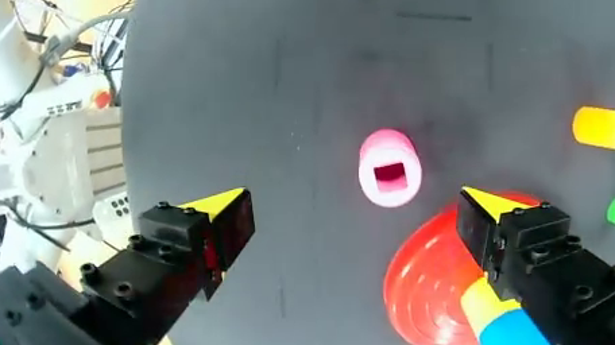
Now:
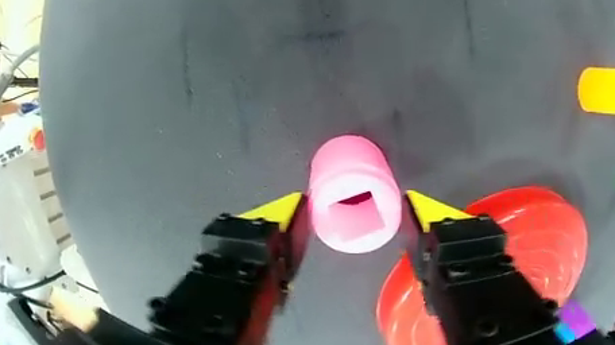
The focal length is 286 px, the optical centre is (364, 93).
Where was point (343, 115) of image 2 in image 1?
[389, 117]
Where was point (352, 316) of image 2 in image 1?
[364, 284]
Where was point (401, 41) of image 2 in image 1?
[438, 69]
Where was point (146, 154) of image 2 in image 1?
[222, 125]
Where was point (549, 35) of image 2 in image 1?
[555, 77]
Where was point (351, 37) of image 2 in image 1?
[403, 61]
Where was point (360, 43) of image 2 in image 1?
[409, 67]
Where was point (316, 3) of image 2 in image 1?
[380, 32]
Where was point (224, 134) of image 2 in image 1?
[296, 118]
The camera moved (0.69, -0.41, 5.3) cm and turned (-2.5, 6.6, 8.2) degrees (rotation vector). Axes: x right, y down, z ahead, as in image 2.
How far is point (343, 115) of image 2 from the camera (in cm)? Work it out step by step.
Match in image 1: (389, 117)
Lens distortion: small
Corrected for the turn = (389, 117) rotated by (2.5, -6.6, -8.2) degrees = (358, 103)
Disparity in x = 358 - 343 = 15 px
Pixels from centre = 358 - 364 = -6 px
Depth = (focal length · move right - pixels from centre · move ahead) / disparity = (286 · 0.69 - (-6) · 5.3) / 15 = (197.34 - (-31.8)) / 15 = 229.14 / 15 = 15.3 cm
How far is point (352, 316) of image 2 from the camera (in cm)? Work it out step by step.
Match in image 1: (364, 284)
Lens distortion: too large to triangulate
Depth by eye ≈ 15.3 cm
